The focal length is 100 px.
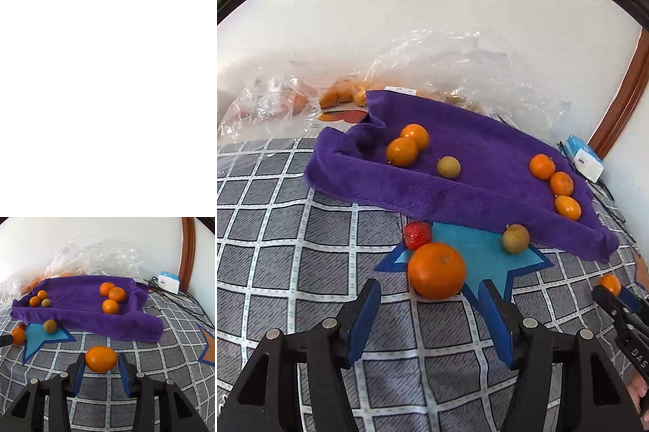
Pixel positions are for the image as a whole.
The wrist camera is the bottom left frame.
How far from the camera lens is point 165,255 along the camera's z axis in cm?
36.6

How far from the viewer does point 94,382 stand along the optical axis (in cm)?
11.7

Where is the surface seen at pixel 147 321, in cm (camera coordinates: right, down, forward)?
(6.3, -0.6, 15.2)

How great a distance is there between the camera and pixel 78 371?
8.1 centimetres

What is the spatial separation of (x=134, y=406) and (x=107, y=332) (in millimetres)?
121

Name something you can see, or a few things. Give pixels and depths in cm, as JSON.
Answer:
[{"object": "purple towel", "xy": [83, 316], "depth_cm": 16.7}, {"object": "mandarin", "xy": [101, 359], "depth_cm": 10.3}]

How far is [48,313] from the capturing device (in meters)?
0.179

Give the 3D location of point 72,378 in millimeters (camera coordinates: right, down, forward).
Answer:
(-28, 43, 71)

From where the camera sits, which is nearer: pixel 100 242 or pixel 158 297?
pixel 158 297

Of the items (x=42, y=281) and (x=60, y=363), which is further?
(x=42, y=281)

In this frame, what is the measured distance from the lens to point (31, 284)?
1.150 feet

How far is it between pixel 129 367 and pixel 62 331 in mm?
148

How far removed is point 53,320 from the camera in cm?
17.6

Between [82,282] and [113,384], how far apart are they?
1.048ft

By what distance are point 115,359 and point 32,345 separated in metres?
0.162

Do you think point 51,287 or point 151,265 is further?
point 151,265

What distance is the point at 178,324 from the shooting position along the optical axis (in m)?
0.193

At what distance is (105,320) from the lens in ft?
0.530
